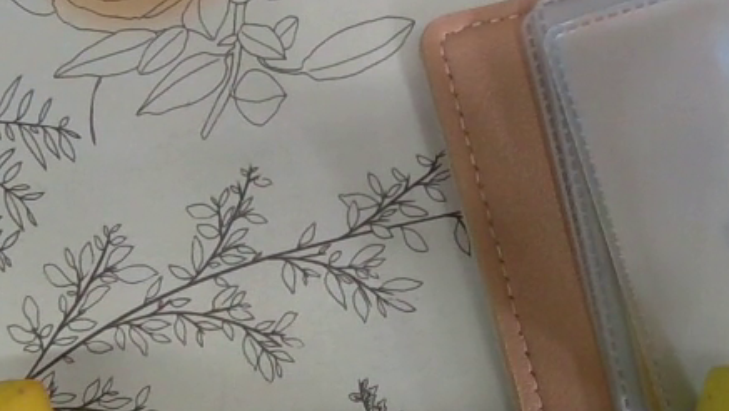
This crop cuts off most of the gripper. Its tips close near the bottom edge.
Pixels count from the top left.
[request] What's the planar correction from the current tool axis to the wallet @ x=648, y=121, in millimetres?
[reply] right 42 millimetres; up 35 millimetres
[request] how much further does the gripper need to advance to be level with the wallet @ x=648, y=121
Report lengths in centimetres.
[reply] approx. 2.4 centimetres
